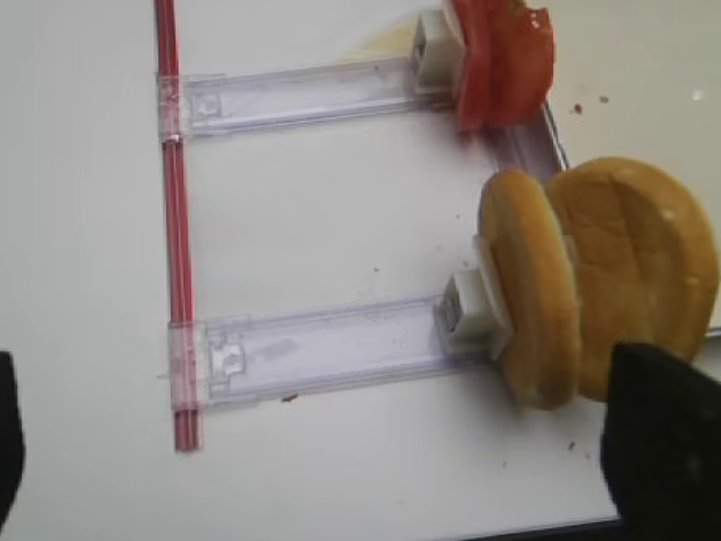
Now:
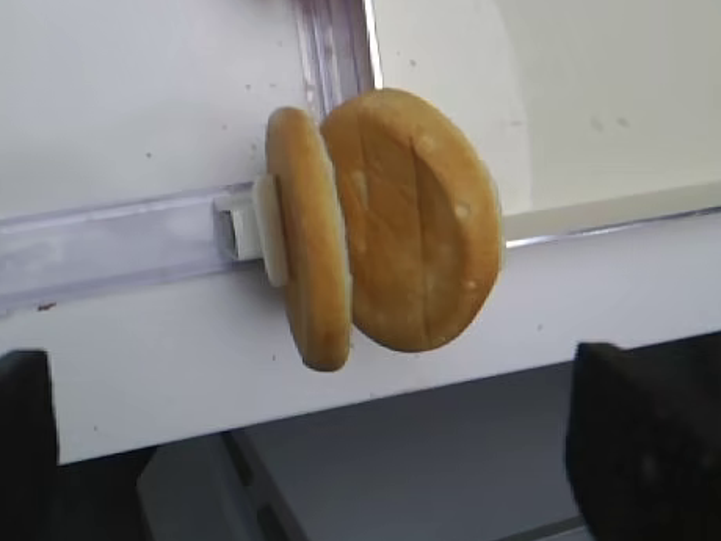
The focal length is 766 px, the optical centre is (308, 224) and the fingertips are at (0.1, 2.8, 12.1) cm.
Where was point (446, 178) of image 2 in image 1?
[648, 190]
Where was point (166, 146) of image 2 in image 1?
[390, 261]
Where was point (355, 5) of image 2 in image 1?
[540, 137]
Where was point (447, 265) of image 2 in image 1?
[666, 272]
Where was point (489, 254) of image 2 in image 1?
[706, 250]
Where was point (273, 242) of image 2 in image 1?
[496, 293]
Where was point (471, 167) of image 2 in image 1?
[670, 183]
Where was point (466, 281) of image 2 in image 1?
[687, 278]
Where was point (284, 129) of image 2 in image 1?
[497, 182]
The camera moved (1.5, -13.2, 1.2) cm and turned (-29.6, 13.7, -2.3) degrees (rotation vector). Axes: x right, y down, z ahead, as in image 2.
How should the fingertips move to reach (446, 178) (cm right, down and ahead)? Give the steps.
Match in image 1: (648, 190)
Lens distortion: small
With the camera's turn undone = (648, 190) rotated by (29.6, -13.7, 2.3) degrees = (489, -225)
Parallax in y = -225 - 178 = -403 px
Pixels from centre = -225 - 224 = -449 px
Depth = (focal length × move down - pixels from centre × move ahead) / parallax = (766 × (-13.2) - (-449) × 1.2) / (-403) = (-10111.2 - (-538.8)) / (-403) = -9572.4 / (-403) = 23.8 cm
Right of the camera = (x - centre x) × depth / focal length = (446 - 308) × 23.8 / 766 = 4.3 cm
Down from the camera = (y - centre y) × depth / focal length = (178 - 224) × 23.8 / 766 = -1.4 cm
Offset = (right, down, depth) - fingertips = (4.3, -1.4, 23.8) - (0.1, 2.8, 12.1) = (4.2, -4.2, 11.7) cm
Between the fingers? no
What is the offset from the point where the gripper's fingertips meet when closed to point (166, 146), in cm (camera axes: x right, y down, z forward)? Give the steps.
Match in image 1: (390, 261)
Lens distortion: small
With the camera's turn undone = (390, 261) rotated by (29.6, -13.7, 2.3) degrees = (207, -166)
Parallax in y = -166 - 146 = -312 px
Pixels from centre = -166 - 224 = -390 px
Depth = (focal length × move down - pixels from centre × move ahead) / parallax = (766 × (-13.2) - (-390) × 1.2) / (-312) = (-10111.2 - (-468)) / (-312) = -9643.2 / (-312) = 30.9 cm
Right of the camera = (x - centre x) × depth / focal length = (166 - 308) × 30.9 / 766 = -5.7 cm
Down from the camera = (y - centre y) × depth / focal length = (146 - 224) × 30.9 / 766 = -3.1 cm
Offset = (right, down, depth) - fingertips = (-5.7, -3.1, 30.9) - (0.1, 2.8, 12.1) = (-5.8, -5.9, 18.8) cm
Between the fingers? no
